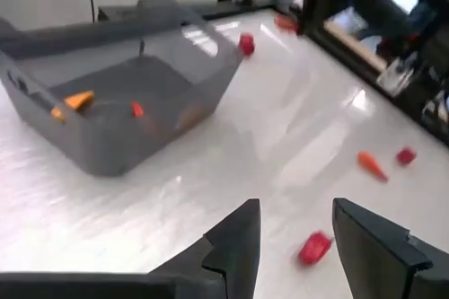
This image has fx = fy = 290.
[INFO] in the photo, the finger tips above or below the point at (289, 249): above
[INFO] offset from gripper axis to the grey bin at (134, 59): left by 181mm / up by 55mm
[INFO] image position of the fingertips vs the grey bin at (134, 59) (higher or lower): lower
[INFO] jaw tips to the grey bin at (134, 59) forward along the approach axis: 291mm
